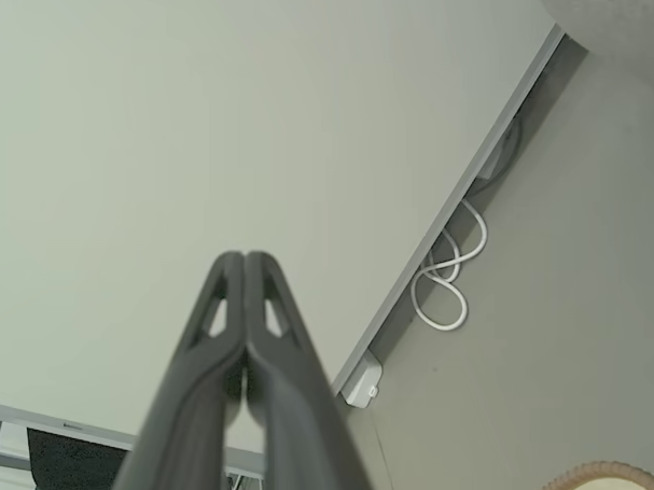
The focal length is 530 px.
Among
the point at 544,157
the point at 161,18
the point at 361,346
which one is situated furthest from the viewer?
the point at 361,346

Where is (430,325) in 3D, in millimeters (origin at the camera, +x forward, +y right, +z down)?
(907, 167, 134)

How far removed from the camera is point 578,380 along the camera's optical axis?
634mm

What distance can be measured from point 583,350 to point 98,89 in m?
0.660

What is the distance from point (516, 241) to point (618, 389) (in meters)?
0.255

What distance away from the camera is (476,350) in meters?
0.792

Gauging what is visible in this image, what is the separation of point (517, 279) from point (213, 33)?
20.39 inches

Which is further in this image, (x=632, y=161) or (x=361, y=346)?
(x=361, y=346)

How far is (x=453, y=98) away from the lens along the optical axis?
0.745m

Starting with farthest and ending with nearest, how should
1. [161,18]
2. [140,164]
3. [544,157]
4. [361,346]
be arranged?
[361,346] → [544,157] → [140,164] → [161,18]

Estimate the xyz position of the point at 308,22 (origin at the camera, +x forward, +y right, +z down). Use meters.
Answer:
(0.653, -0.024, -0.277)

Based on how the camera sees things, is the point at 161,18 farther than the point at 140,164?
No

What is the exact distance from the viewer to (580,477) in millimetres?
415

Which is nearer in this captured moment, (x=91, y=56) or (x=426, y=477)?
(x=91, y=56)

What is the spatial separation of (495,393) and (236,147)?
1.570 ft

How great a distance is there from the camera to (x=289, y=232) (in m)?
0.798

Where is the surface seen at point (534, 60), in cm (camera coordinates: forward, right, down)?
(74.2, 27.5, -24.7)

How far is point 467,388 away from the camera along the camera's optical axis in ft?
2.575

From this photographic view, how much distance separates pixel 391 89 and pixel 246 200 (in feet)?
0.820

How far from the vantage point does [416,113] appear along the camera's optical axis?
2.444 feet

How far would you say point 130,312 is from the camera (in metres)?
0.814

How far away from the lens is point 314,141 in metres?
0.732

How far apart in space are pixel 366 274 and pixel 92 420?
1.851 feet
